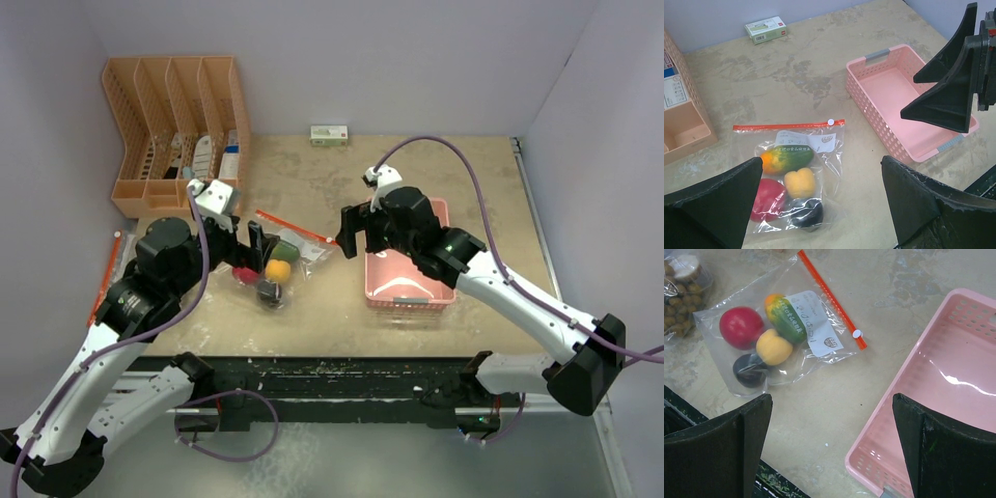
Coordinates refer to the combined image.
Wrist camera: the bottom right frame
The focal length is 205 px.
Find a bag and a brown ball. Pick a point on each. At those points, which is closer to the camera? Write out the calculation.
Bag: pixel (814, 337), depth ≈ 36.0 cm
Brown ball: pixel (681, 289), depth ≈ 40.4 cm
Depths: 36.0 < 40.4
Answer: bag
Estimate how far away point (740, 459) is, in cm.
9.9
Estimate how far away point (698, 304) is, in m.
0.446
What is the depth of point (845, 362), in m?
0.379
